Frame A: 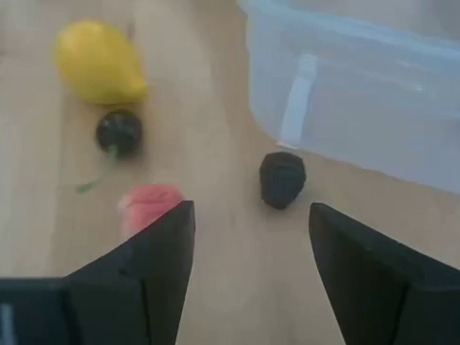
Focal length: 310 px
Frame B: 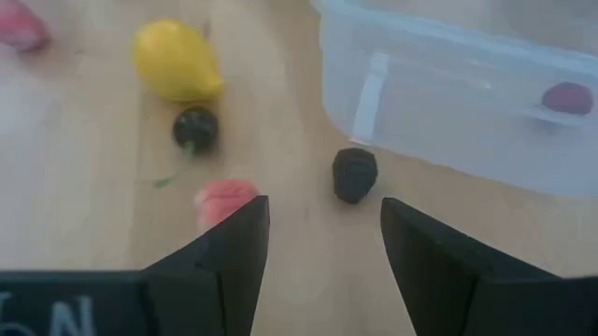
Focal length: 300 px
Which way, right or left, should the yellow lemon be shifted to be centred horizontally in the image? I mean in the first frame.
right
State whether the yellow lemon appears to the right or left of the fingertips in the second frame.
left
